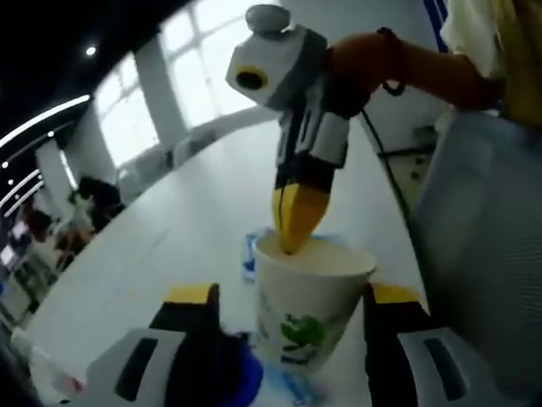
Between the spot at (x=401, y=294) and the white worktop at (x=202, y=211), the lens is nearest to the spot at (x=401, y=294).
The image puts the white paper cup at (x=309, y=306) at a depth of 3 in.
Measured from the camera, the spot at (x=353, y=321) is 7 in away.
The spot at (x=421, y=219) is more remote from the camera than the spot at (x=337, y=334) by 6 in.
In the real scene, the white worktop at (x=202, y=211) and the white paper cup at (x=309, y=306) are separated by 20 in, point to point.
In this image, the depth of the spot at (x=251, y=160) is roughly 33 in.
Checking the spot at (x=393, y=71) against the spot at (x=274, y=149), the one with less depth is the spot at (x=393, y=71).
